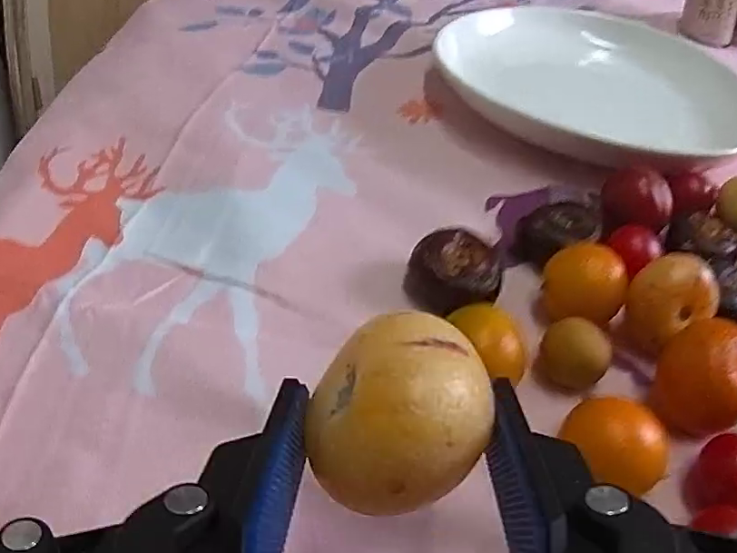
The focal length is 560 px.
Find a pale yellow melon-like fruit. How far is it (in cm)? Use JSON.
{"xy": [400, 411], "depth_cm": 10.0}
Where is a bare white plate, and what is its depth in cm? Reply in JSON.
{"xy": [603, 85], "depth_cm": 40.7}
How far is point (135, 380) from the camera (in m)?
0.20
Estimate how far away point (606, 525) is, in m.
0.07
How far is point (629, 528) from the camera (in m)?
0.07
